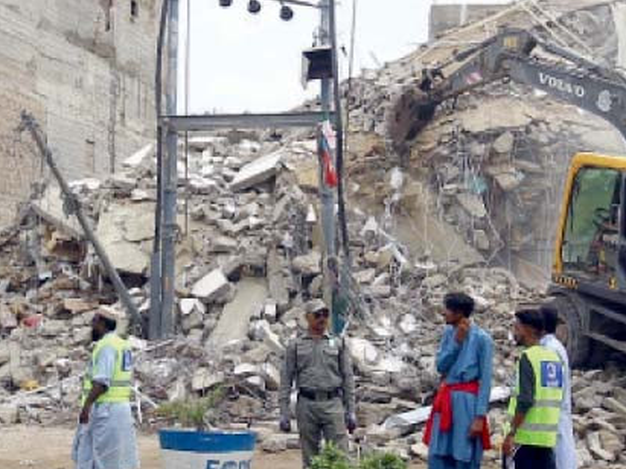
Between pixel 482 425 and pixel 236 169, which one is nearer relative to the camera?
pixel 482 425

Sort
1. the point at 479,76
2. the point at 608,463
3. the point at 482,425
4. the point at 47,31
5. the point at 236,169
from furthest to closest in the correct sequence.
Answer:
the point at 47,31 → the point at 236,169 → the point at 479,76 → the point at 608,463 → the point at 482,425

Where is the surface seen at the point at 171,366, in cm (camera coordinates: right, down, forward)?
(-172, 160, 1476)

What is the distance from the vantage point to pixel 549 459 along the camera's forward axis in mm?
7413

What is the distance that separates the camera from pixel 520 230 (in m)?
19.3

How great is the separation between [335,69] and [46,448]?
228 inches

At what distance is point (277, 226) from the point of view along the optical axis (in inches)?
696

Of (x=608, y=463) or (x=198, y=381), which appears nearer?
(x=608, y=463)

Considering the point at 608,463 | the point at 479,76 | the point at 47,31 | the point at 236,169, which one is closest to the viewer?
the point at 608,463

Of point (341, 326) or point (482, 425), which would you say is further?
point (341, 326)

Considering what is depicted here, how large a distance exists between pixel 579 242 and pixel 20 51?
564 inches

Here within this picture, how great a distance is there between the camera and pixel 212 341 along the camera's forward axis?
1591 centimetres

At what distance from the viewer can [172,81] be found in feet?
51.4

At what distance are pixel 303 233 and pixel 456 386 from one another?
9.44m

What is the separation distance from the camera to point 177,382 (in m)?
14.4

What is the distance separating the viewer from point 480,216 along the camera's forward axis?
19.0 m

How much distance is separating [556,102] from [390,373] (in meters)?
8.32

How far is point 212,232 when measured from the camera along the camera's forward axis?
17955mm

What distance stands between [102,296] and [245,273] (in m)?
2.27

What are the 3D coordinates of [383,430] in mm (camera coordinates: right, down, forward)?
(718, 2004, 12442)

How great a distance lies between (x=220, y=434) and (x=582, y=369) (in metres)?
7.28

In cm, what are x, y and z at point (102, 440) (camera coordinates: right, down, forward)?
(-142, 140, 823)

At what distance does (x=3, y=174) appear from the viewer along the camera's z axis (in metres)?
23.4
